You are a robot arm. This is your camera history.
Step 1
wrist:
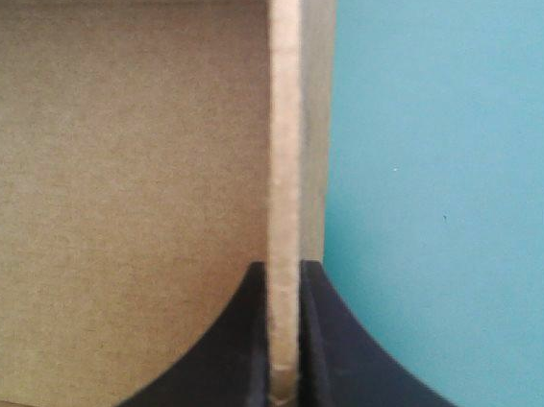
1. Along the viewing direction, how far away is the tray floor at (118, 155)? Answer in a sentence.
It's 163 mm away.
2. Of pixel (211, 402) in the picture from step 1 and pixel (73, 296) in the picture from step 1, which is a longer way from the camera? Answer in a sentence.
I'd go with pixel (73, 296) in the picture from step 1.
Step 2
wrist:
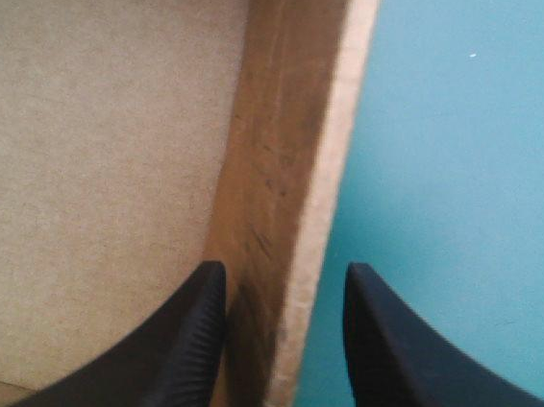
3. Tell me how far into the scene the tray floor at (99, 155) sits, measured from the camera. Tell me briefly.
About 189 mm.
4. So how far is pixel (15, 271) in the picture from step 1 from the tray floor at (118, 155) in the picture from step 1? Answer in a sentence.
They're about 58 mm apart.
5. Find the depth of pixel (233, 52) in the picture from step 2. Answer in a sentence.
It's about 178 mm away.
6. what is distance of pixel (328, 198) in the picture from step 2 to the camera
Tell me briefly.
Close to 87 mm.
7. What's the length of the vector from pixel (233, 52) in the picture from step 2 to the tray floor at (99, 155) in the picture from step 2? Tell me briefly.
About 67 mm.
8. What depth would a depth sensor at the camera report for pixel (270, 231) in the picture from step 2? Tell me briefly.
Roughly 107 mm.
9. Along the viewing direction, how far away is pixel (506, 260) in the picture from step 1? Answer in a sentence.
I'd say 341 mm.
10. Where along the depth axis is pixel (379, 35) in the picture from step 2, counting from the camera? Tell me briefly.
Roughly 177 mm from the viewpoint.
